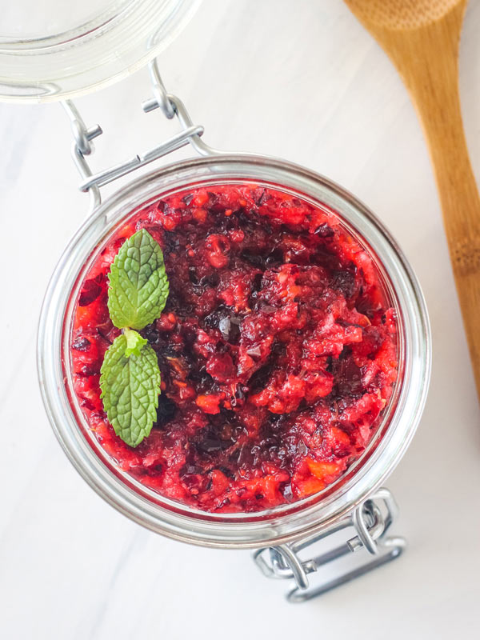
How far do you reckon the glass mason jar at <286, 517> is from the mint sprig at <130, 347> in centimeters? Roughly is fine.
6 cm

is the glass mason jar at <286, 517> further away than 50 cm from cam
no

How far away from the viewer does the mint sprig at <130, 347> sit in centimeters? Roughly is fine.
24 cm

